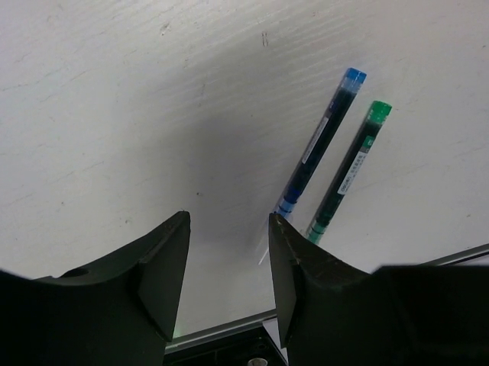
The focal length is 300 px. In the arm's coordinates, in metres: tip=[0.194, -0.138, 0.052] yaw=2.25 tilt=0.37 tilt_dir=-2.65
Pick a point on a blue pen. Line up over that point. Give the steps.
Blue pen: pixel (354, 78)
Spot straight below the gripper: (225, 177)
Error right in the image ≈ 0.068 m
Error up in the image ≈ 0.061 m
Image right, in the arm's axes = (cos(yaw), sin(yaw)) = (cos(2.25), sin(2.25)) = (-0.628, 0.778)
Image up, in the arm's axes = (-sin(yaw), cos(yaw)) = (-0.778, -0.628)
Move = error right * image right + error up * image up = 0.068 * (-0.628, 0.778) + 0.061 * (-0.778, -0.628) = (-0.090, 0.015) m
Goal = tip + move = (0.194, -0.138) + (-0.090, 0.015) = (0.104, -0.123) m
Length of the move = sqrt((-0.090)^2 + 0.015^2) = 0.091 m
Lined up before the move (within 0.02 m)? 0.091 >= 0.02, so no
